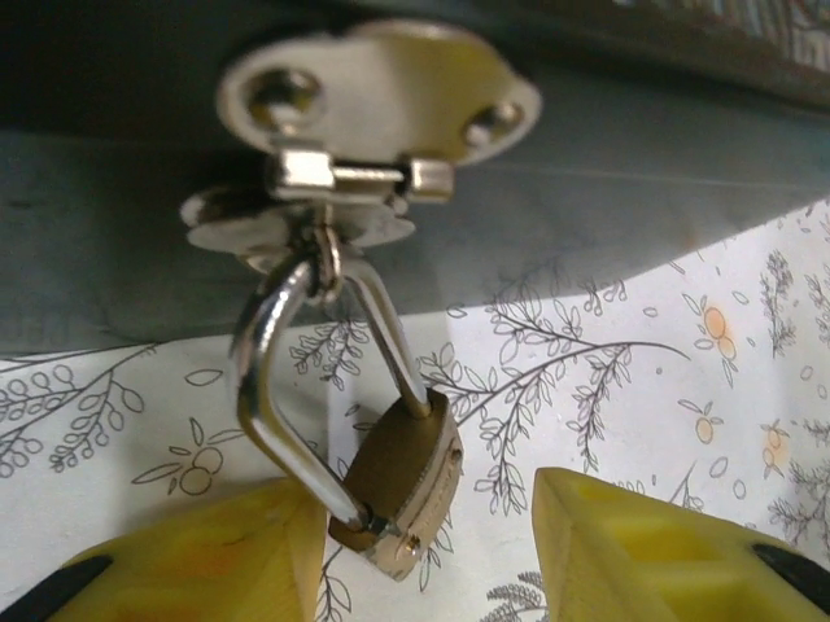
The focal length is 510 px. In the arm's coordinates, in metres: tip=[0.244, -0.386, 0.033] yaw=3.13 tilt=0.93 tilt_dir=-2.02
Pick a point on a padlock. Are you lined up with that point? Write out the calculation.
Padlock: pixel (403, 493)
Going straight down, the gripper lands at: (429, 496)
Gap right in the image ≈ -0.010 m
Gap up in the image ≈ 0.000 m
Image right, in the arm's axes = (cos(yaw), sin(yaw)) = (cos(3.13), sin(3.13)) = (-1.000, 0.012)
Image up, in the arm's axes = (-sin(yaw), cos(yaw)) = (-0.012, -1.000)
Move = gap right * image right + gap up * image up = -0.010 * (-1.000, 0.012) + 0.000 * (-0.012, -1.000) = (0.010, 0.000) m
Goal = tip + move = (0.244, -0.386) + (0.010, 0.000) = (0.254, -0.386) m
Distance to move = sqrt(0.010^2 + 0.000^2) = 0.010 m
Lined up (within 0.02 m)? 0.010 < 0.02, so yes
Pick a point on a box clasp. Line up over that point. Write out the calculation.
Box clasp: pixel (376, 97)
Going straight down, the gripper lands at: (429, 496)
Gap right in the image ≈ -0.040 m
Gap up in the image ≈ 0.023 m
Image right, in the arm's axes = (cos(yaw), sin(yaw)) = (cos(3.13), sin(3.13)) = (-1.000, 0.012)
Image up, in the arm's axes = (-sin(yaw), cos(yaw)) = (-0.012, -1.000)
Move = gap right * image right + gap up * image up = -0.040 * (-1.000, 0.012) + 0.023 * (-0.012, -1.000) = (0.040, -0.023) m
Goal = tip + move = (0.244, -0.386) + (0.040, -0.023) = (0.284, -0.409) m
Distance to move = sqrt(0.040^2 + (-0.023)^2) = 0.046 m
Lined up to begin with (within 0.02 m)? 0.046 >= 0.02, so no
